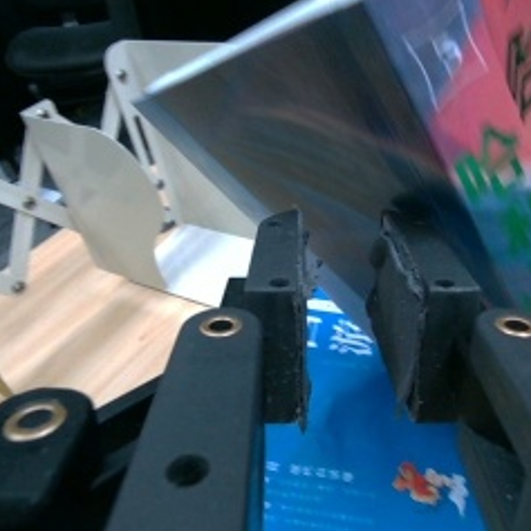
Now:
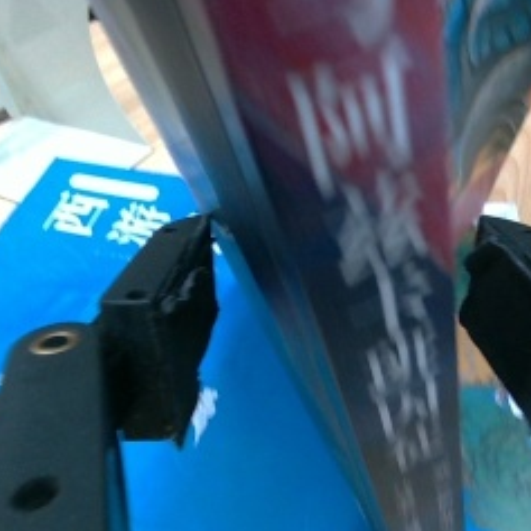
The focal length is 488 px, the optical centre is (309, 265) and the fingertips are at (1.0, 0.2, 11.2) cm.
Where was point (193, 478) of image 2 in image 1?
out of view
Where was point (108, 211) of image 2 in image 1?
[323, 326]
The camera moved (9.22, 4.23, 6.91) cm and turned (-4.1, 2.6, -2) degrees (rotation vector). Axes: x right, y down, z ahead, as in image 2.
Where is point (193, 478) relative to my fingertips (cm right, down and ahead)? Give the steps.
Match in image 1: out of view, so can't triangulate
Depth by eye ≈ 15.2 cm
Right of the camera = (x - centre x) × depth / focal length = (193 - 309) × 15.2 / 488 = -3.6 cm
Down from the camera = (y - centre y) × depth / focal length = (478 - 265) × 15.2 / 488 = 6.6 cm
Offset = (right, down, depth) - fingertips = (-3.6, 6.6, 15.2) - (1.0, 0.2, 11.2) = (-4.6, 6.4, 4.0) cm
Between the fingers? no
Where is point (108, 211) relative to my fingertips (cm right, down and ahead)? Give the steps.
Match in image 1: (323, 326)
Lens distortion: small
Without the rotation = (323, 326) rotated by (4.1, -2.6, 2) degrees = (299, 291)
Disparity in x = 299 - 108 = 191 px
Pixels from centre = 299 - 309 = -10 px
Depth = (focal length × move right - pixels from centre × move ahead) / disparity = (488 × 9.22 - (-10) × 6.91) / 191 = (4499.36 - (-69.1)) / 191 = 4568.46 / 191 = 23.9 cm
Right of the camera = (x - centre x) × depth / focal length = (108 - 309) × 23.9 / 488 = -9.8 cm
Down from the camera = (y - centre y) × depth / focal length = (211 - 265) × 23.9 / 488 = -2.6 cm
Offset = (right, down, depth) - fingertips = (-9.8, -2.6, 23.9) - (1.0, 0.2, 11.2) = (-10.8, -2.8, 12.7) cm
Between the fingers? no
